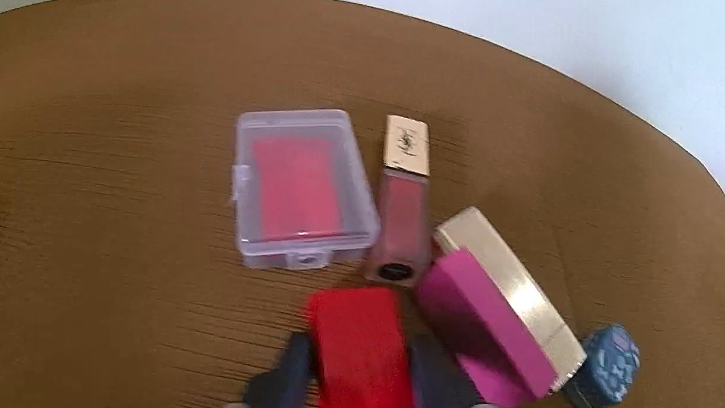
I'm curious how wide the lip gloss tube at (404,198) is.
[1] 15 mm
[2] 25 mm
2

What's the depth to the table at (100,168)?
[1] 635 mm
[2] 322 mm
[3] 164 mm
3

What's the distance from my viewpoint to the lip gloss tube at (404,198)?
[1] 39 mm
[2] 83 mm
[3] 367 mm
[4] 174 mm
4

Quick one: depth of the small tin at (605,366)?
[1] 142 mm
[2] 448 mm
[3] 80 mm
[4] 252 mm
1

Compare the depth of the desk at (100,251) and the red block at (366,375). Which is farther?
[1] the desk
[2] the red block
1

